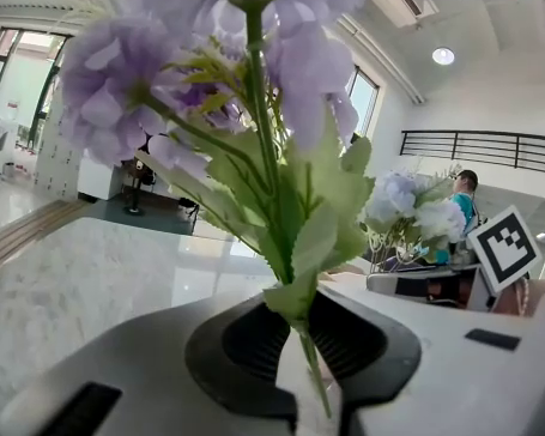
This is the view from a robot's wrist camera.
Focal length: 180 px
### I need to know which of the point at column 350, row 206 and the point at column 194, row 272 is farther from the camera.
The point at column 194, row 272.

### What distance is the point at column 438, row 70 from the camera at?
2.67 metres.

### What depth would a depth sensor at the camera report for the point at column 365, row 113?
3.88 metres.

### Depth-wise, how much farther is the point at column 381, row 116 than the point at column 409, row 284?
3.52 metres.

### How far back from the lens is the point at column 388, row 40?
2.62 metres.

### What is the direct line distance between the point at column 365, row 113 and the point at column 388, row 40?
2.10 metres.

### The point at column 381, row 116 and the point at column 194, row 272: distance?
5.20 metres.

